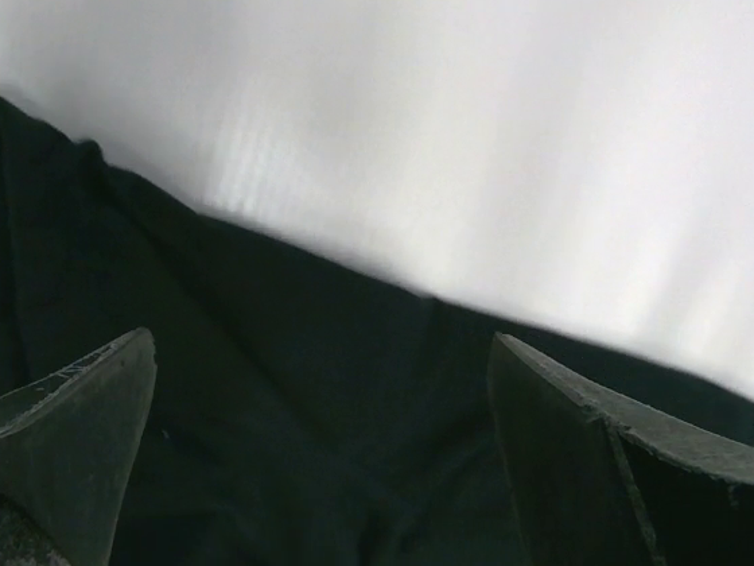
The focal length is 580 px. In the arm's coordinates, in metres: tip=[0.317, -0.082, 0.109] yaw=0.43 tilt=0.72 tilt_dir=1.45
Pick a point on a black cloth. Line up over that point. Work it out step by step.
Black cloth: at (315, 485)
Going straight down, the gripper lands at: (216, 251)
Gap right in the image ≈ 0.047 m
Gap up in the image ≈ -0.127 m
Image right, in the arm's axes = (cos(yaw), sin(yaw)) = (cos(0.43), sin(0.43)) = (0.909, 0.417)
Image up, in the arm's axes = (-sin(yaw), cos(yaw)) = (-0.417, 0.909)
Move = gap right × image right + gap up × image up = 0.047 × (0.909, 0.417) + (-0.127) × (-0.417, 0.909) = (0.096, -0.096) m
New position = tip + move = (0.317, -0.082) + (0.096, -0.096) = (0.413, -0.178) m
Distance to move = √(0.096² + (-0.096)²) = 0.136 m
Lined up already (within 0.02 m)? 0.136 ≥ 0.02, so no
